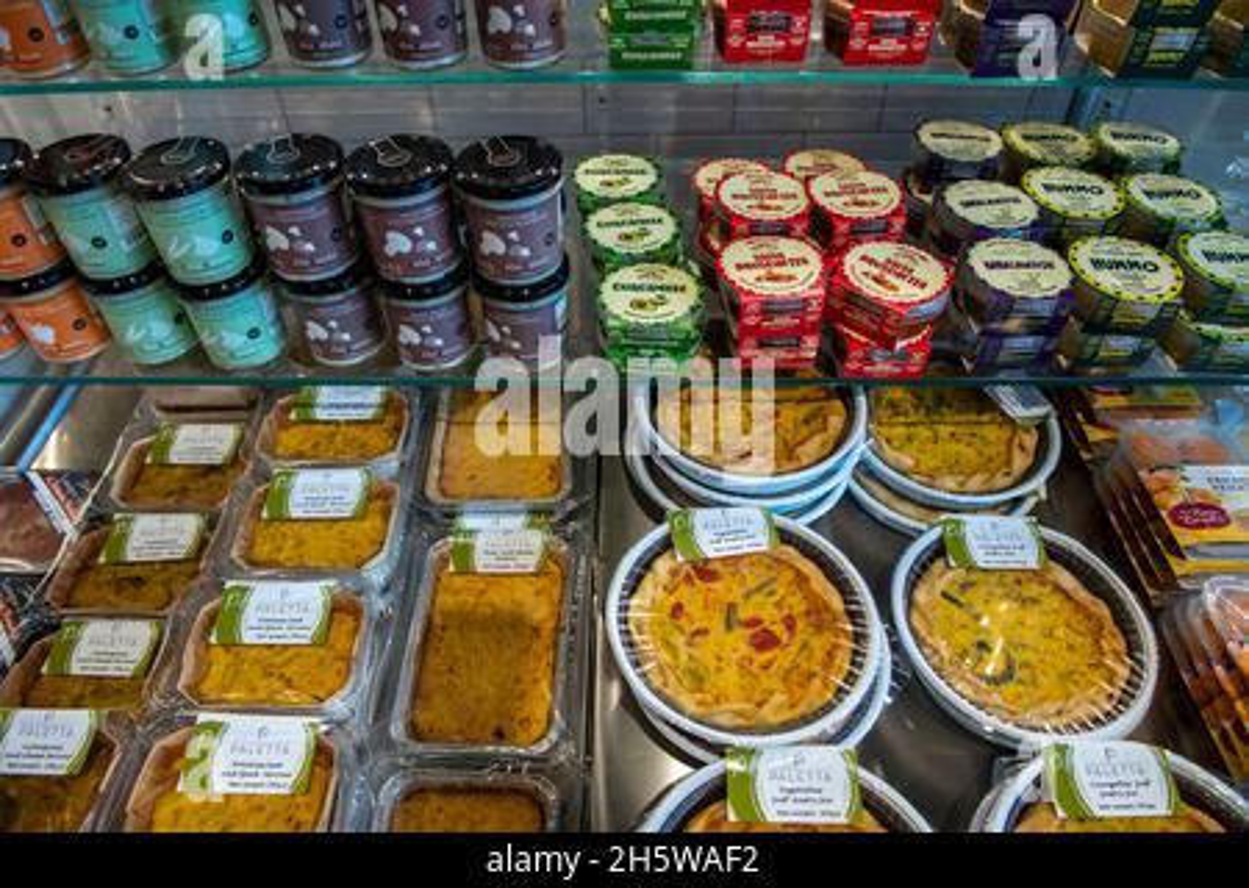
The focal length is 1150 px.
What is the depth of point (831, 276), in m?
0.933
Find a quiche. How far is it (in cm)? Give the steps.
Location: (1022, 642)
Endpoints: (914, 598), (1125, 686)
Size in the image = √((1125 − 914)² + (686 − 598)²) = 229 px
True size ≈ 19.4 cm
Depth = focal length × true size ÷ size in the image = 1150 × 19.4 ÷ 229 = 97.4 cm
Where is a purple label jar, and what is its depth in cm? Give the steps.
Location: (406, 206)
Endpoints: (389, 137), (423, 278)
Size in the image = √((423 − 389)² + (278 − 137)²) = 145 px
True size ≈ 10.7 cm
Depth = focal length × true size ÷ size in the image = 1150 × 10.7 ÷ 145 = 84.9 cm
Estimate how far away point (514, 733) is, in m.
0.937
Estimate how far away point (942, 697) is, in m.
0.930
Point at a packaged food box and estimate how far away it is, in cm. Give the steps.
Location: (1125, 287)
Endpoints: (1067, 259), (1178, 309)
Size in the image = √((1178 − 1067)² + (309 − 259)²) = 122 px
True size ≈ 9.7 cm
Depth = focal length × true size ÷ size in the image = 1150 × 9.7 ÷ 122 = 91.4 cm
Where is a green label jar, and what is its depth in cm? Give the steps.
Location: (190, 209)
Endpoints: (162, 142), (223, 278)
Size in the image = √((223 − 162)² + (278 − 142)²) = 149 px
True size ≈ 10.9 cm
Depth = focal length × true size ÷ size in the image = 1150 × 10.9 ÷ 149 = 84.1 cm
